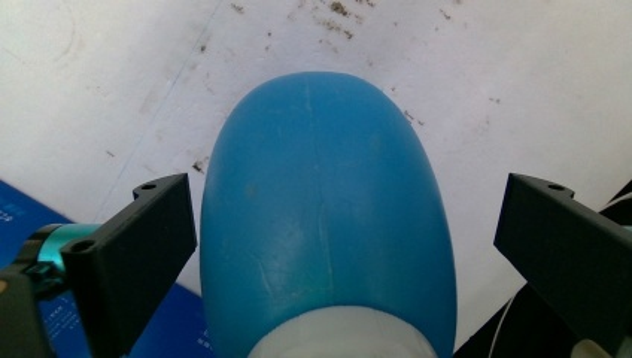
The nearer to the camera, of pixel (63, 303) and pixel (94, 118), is pixel (63, 303).
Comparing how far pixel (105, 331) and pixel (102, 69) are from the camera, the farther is pixel (102, 69).
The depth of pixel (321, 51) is 0.20 m.
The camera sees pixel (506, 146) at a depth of 0.22 m.
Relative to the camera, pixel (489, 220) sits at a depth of 0.24 m.
